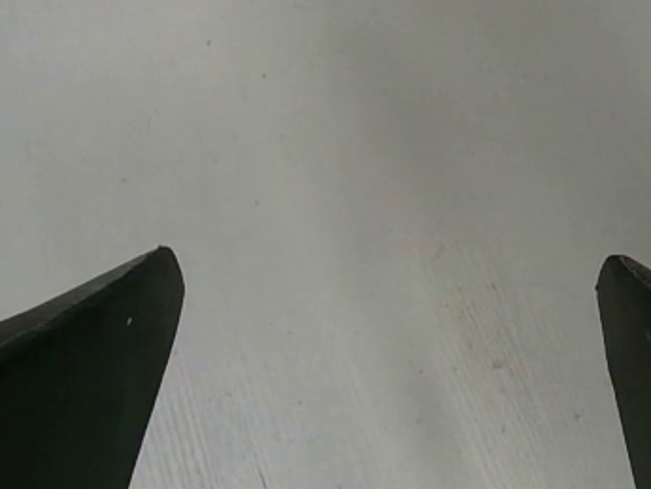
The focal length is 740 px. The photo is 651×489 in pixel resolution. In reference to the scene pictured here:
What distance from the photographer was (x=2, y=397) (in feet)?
0.312

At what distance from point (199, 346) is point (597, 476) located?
0.210m

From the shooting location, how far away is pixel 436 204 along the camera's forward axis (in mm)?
391

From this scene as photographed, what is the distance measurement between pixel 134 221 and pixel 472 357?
190 millimetres

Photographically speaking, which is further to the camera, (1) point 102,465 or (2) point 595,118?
(2) point 595,118

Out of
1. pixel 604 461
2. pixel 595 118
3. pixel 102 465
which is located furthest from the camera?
pixel 595 118

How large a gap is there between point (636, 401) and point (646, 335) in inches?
0.55

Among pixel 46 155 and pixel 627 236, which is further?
pixel 46 155

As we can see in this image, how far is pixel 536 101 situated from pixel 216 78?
17.8 cm

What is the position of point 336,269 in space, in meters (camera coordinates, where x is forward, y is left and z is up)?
(0.390, -0.007, -0.012)

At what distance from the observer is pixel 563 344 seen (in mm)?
373

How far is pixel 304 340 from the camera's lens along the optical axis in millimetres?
385

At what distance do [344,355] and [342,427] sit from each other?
0.035 meters

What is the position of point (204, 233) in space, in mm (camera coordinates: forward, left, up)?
(399, 62, 7)

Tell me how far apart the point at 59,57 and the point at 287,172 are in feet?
0.476

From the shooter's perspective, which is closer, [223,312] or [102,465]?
[102,465]

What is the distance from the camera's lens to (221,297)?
39.3 cm

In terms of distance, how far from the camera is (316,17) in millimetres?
416

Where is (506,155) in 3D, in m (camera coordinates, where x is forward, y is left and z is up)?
(0.392, -0.099, 0.048)

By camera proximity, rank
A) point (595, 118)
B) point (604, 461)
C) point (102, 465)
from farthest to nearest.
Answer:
point (595, 118)
point (604, 461)
point (102, 465)

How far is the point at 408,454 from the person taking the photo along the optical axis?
371 mm

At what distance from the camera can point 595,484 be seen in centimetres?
36.0

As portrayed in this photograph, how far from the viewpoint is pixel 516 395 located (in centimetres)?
37.1
